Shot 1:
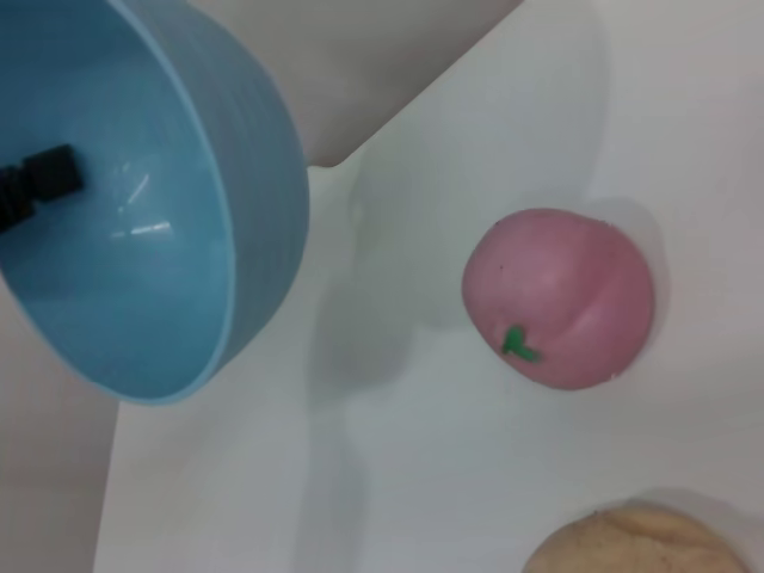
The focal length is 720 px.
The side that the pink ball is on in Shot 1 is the right.
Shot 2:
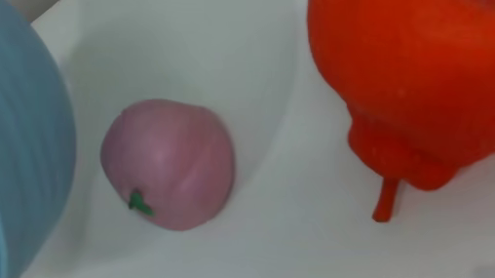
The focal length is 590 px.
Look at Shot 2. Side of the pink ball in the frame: left.
